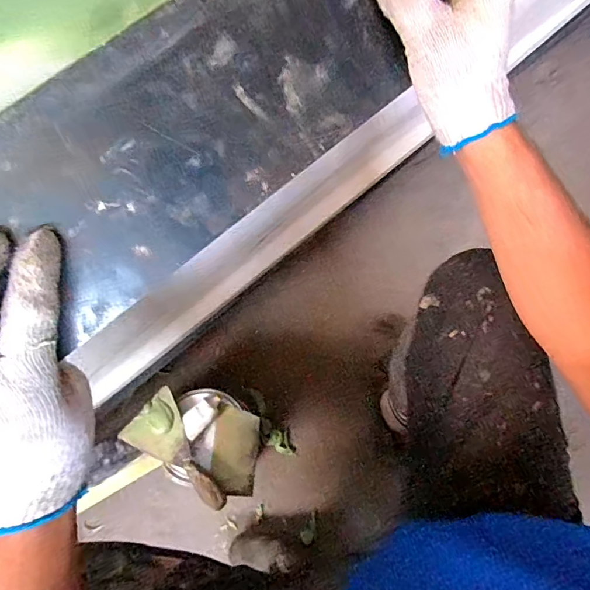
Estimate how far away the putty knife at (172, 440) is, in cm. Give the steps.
Edge pixels: (125, 426), (226, 503)
Physical size across the view ≈ 19.4 cm
Size in pixels = √((226 − 125)² + (503 − 426)²) = 127 px
Focal length ≈ 440 px
Depth = focal length × physical size ÷ size in pixels = 440 × 19.4 ÷ 127 = 67.2 cm
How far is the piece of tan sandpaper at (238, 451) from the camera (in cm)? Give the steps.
Edge pixels: (238, 408), (231, 495)
Physical size across the view ≈ 13.6 cm
Size in pixels = √((238 − 231)² + (495 − 408)²) = 87 px
Depth = focal length × physical size ÷ size in pixels = 440 × 13.6 ÷ 87 = 68.8 cm
